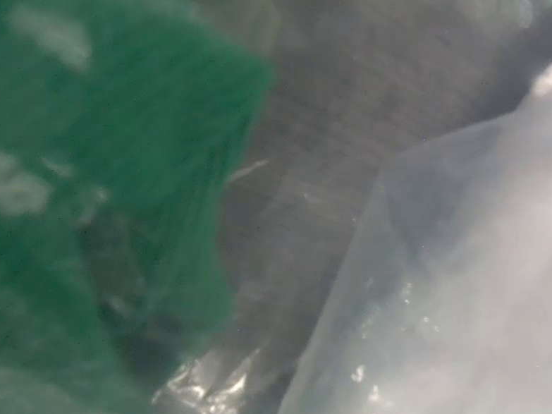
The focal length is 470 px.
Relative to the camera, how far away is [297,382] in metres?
0.124

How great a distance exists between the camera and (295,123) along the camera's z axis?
0.102 m

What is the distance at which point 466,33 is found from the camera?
0.110m

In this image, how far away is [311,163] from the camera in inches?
4.20

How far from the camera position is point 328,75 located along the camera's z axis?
10.1 centimetres

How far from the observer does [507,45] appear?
0.370ft

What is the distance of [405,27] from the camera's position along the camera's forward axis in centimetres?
10.5
